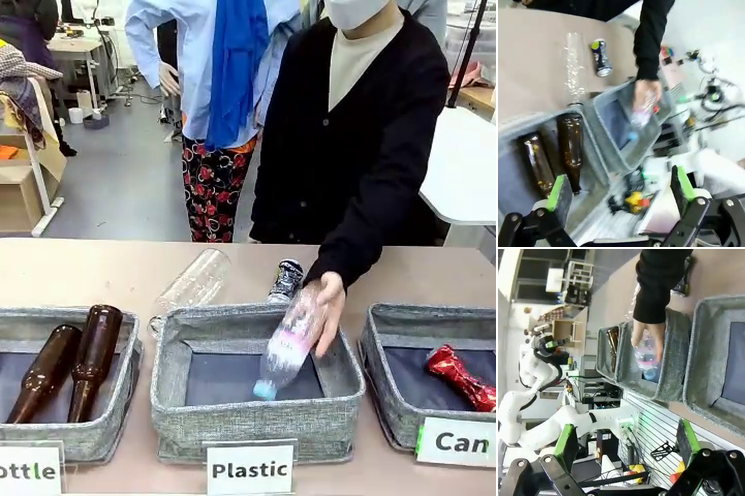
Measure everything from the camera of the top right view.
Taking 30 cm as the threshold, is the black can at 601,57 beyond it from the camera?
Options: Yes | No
Yes
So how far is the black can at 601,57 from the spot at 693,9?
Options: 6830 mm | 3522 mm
3522 mm
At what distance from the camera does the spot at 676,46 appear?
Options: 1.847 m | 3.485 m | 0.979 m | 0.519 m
3.485 m
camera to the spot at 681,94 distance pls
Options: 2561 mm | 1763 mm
2561 mm
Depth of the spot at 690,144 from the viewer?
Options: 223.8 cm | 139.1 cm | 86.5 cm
223.8 cm
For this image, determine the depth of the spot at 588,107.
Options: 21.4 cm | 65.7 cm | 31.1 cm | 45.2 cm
45.2 cm
